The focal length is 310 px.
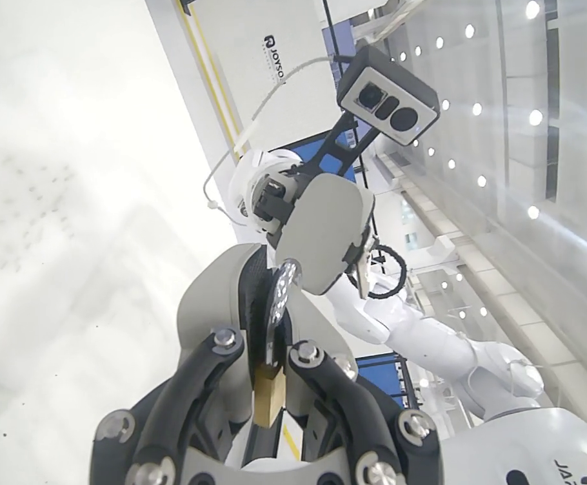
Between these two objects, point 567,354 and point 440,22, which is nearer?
point 567,354

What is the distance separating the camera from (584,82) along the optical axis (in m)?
4.628

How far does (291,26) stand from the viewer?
2.779 metres

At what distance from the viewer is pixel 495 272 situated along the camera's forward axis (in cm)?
643.0

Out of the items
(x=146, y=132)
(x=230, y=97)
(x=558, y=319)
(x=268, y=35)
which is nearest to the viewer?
(x=146, y=132)

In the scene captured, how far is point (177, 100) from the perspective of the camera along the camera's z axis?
25.32 inches

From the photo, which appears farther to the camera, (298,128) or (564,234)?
(564,234)

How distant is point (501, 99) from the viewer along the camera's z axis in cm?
595.5

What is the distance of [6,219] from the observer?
24.5cm

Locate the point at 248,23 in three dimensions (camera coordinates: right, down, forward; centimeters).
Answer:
(-39.0, -188.6, 277.8)

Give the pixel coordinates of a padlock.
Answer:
[282,294]

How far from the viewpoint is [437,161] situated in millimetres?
8130

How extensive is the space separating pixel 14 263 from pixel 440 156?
895.9 cm

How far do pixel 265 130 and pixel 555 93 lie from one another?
502.2cm

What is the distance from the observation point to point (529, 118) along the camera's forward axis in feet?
18.239

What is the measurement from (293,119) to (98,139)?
116.65 inches

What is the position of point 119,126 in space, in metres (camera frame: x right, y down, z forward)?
(-0.245, -0.163, 0.432)

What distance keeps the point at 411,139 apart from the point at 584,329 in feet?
21.973
